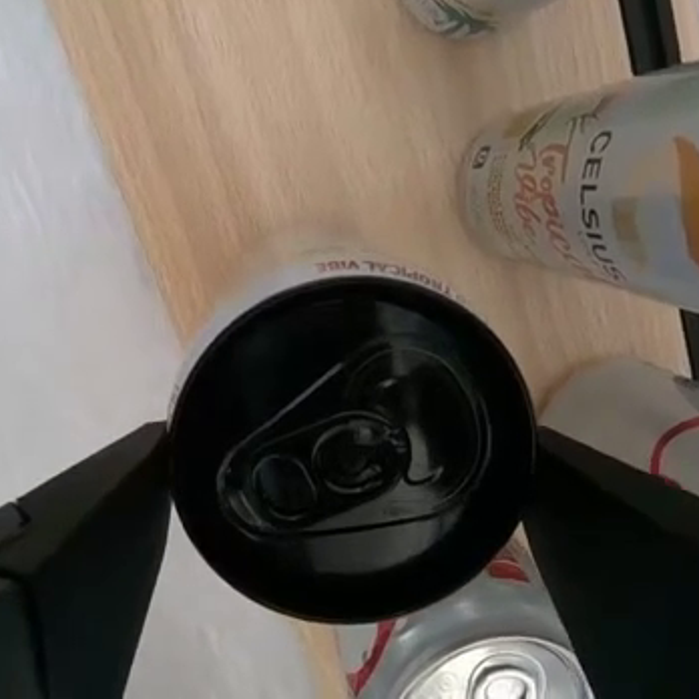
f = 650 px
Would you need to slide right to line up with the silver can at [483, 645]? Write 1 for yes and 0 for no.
1
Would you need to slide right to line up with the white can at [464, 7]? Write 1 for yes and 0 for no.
1
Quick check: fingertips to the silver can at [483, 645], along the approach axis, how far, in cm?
approximately 2.2 centimetres
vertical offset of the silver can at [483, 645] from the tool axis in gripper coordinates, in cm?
6.6 centimetres down
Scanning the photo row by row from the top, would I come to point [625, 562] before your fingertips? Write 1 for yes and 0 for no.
0
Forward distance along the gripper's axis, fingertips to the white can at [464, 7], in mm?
approximately 131 millimetres
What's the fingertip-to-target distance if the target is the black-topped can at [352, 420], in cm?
approximately 1.5 centimetres
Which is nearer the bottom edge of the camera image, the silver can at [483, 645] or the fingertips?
the silver can at [483, 645]
